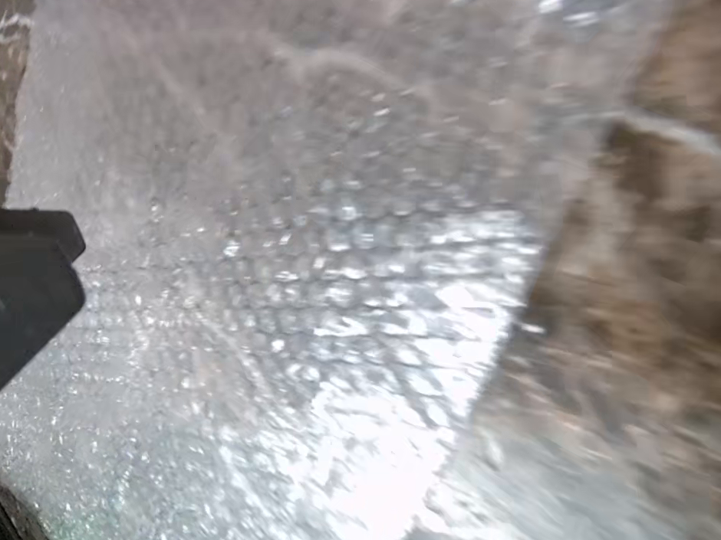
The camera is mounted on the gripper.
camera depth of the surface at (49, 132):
291 millimetres
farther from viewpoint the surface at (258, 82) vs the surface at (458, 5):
the surface at (258, 82)
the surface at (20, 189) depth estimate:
310 millimetres
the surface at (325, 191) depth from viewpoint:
190 millimetres
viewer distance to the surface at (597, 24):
144 millimetres
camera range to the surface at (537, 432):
151 millimetres
